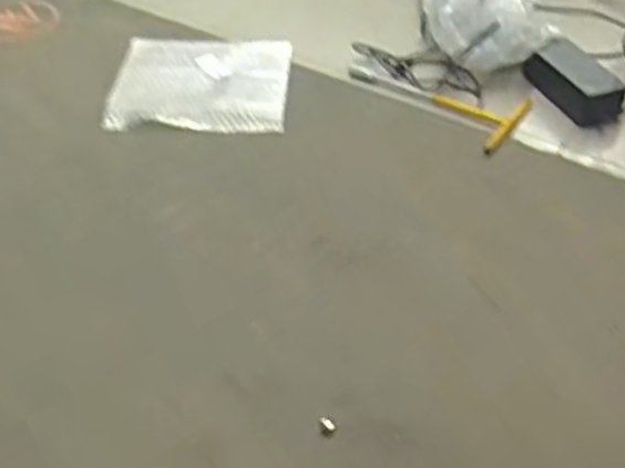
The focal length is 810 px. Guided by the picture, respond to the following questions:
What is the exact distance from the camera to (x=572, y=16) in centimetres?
179.9

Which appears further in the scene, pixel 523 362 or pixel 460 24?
pixel 460 24

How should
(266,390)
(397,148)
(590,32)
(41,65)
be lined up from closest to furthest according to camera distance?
(266,390)
(397,148)
(41,65)
(590,32)

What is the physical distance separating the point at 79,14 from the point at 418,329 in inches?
40.90

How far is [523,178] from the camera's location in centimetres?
120.2

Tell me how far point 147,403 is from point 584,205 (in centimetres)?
65.9

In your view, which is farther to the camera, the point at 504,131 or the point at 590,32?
the point at 590,32

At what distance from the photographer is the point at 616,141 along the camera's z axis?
1.36 metres

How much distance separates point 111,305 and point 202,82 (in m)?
0.55

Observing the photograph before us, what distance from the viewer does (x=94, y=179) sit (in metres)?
1.18

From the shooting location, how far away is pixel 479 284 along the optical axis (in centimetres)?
99.1

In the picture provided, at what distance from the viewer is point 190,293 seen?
3.258 feet

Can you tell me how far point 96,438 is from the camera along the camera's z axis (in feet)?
2.75

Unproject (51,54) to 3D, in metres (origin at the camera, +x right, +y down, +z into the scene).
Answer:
(-0.460, -0.320, 1.482)

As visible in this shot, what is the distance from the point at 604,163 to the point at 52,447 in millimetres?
938

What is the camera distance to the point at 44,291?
3.245 ft

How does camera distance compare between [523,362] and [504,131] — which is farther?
[504,131]

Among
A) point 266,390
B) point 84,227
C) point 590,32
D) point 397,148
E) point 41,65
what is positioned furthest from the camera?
point 590,32

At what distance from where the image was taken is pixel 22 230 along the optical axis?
1080 mm

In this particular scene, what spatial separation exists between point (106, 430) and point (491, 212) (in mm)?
584

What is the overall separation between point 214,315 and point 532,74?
32.78 inches

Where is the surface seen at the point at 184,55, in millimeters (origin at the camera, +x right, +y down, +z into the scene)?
(-229, -323, 1484)

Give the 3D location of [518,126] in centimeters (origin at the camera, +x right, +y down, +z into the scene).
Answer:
(34.7, -18.1, 133.4)
